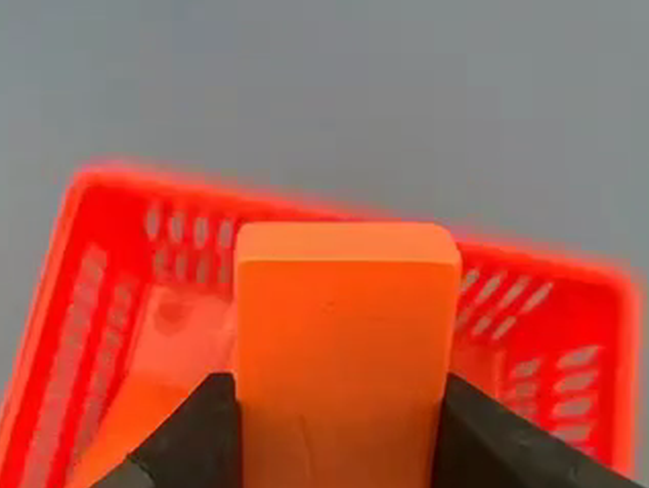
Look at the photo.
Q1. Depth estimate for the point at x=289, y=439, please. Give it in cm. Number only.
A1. 9.3

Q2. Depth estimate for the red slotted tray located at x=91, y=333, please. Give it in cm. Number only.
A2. 20.1

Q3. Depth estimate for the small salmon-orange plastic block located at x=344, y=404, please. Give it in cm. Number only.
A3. 9.1

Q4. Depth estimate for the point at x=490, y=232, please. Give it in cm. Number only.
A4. 25.8

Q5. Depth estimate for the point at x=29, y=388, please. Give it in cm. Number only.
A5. 17.1

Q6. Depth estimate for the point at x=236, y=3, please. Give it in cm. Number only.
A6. 27.7

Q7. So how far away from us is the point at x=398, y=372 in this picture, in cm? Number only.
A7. 9.0

